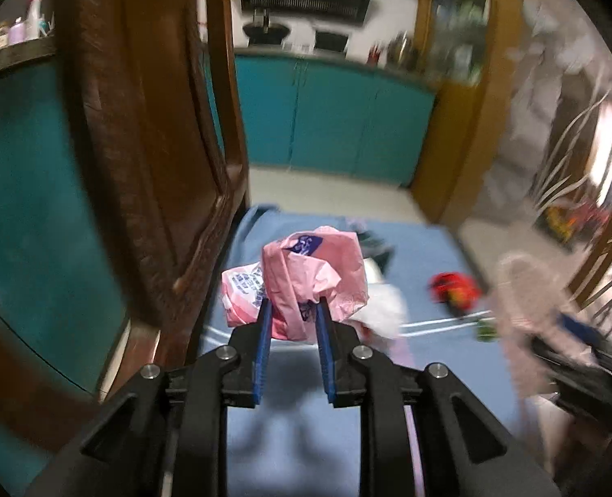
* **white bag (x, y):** column 384, row 311
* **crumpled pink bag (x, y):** column 315, row 271
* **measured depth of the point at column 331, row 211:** 1260 mm.
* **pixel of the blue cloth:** column 286, row 429
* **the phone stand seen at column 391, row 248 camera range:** No phone stand in this image.
